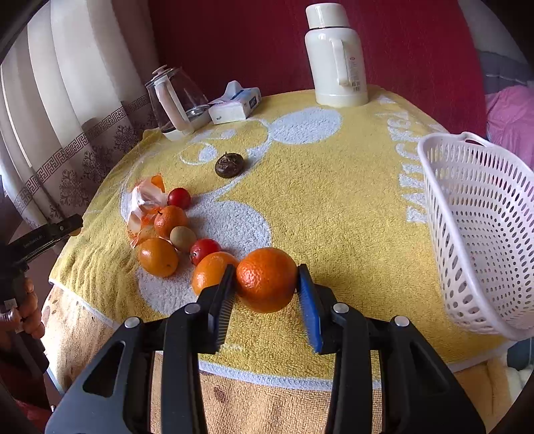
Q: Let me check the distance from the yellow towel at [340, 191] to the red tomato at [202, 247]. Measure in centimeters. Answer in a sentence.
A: The Euclidean distance from the yellow towel at [340, 191] to the red tomato at [202, 247] measures 14.8 cm.
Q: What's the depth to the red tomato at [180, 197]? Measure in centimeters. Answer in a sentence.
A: Along the camera's viewing axis, the red tomato at [180, 197] is 24.4 cm out.
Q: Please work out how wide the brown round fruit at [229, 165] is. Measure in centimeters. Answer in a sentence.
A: The span of the brown round fruit at [229, 165] from edge to edge is 4.1 cm.
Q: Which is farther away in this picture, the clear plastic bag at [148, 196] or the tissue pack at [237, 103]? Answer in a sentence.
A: As for the clear plastic bag at [148, 196] and the tissue pack at [237, 103], the farther away is the tissue pack.
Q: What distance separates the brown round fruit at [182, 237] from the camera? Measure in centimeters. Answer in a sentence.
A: The brown round fruit at [182, 237] has a depth from the camera of 18.9 cm.
